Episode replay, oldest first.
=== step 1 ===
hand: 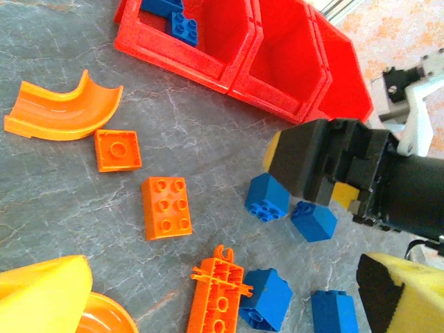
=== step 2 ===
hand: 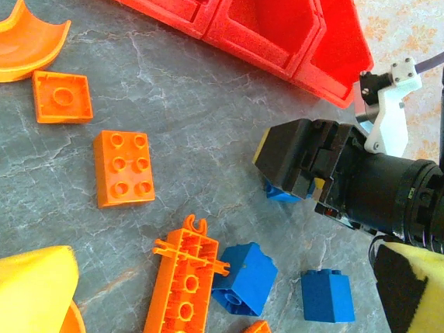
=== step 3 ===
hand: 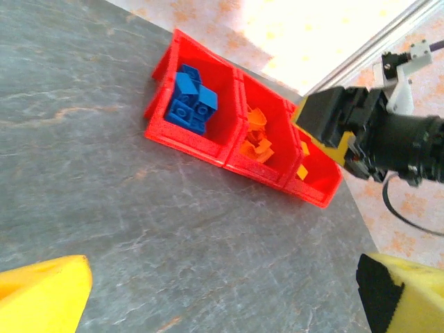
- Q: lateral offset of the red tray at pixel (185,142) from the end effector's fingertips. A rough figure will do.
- Probably 0.05 metres to the left.
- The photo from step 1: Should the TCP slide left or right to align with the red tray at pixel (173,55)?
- Confirmed: left.
